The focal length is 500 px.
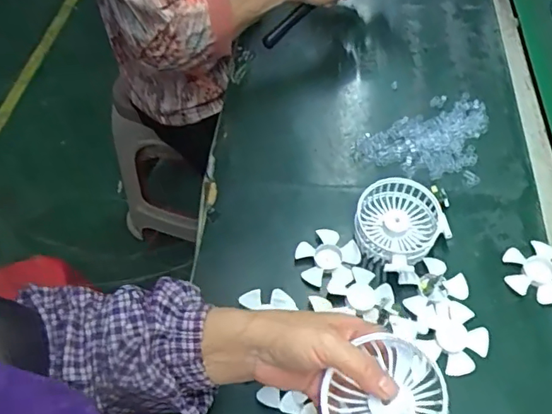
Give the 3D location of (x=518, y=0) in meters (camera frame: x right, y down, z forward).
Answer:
(0.427, -0.365, 0.883)

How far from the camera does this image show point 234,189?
25.07 inches

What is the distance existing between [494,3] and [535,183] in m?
0.395

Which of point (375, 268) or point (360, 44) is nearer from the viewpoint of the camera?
point (375, 268)

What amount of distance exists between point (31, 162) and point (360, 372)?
1808 mm

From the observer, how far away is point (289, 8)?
742 mm

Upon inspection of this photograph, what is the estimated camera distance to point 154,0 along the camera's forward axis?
66.5 cm

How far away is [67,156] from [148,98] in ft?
3.426

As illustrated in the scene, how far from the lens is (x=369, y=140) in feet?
2.228

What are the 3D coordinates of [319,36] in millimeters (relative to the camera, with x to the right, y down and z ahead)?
(74, -288, 848)

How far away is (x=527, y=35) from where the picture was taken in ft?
2.714

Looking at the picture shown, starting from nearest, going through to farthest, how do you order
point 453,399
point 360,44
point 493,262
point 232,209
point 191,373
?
point 191,373, point 453,399, point 493,262, point 232,209, point 360,44

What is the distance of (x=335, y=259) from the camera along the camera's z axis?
57.2cm

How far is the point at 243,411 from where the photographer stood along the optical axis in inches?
18.96

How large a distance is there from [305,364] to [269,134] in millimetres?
411

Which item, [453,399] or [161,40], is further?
[161,40]

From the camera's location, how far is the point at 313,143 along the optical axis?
69.0 centimetres

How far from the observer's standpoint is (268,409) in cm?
47.8

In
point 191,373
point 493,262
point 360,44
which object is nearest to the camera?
point 191,373

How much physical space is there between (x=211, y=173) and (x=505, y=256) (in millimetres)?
372

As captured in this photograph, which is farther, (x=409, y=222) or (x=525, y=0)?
(x=525, y=0)

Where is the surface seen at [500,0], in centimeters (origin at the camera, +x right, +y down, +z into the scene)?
(39.2, -36.1, 87.4)

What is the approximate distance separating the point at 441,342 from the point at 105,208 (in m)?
1.497
